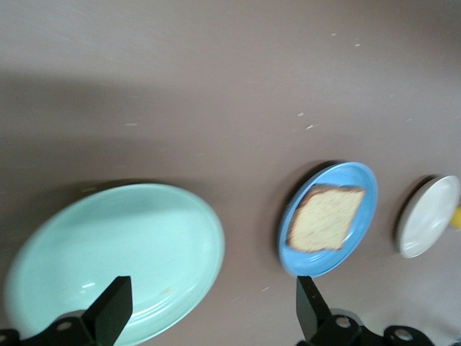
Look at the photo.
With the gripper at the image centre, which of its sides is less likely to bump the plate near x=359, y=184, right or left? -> Left
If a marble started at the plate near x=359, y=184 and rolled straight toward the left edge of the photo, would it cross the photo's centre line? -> Yes
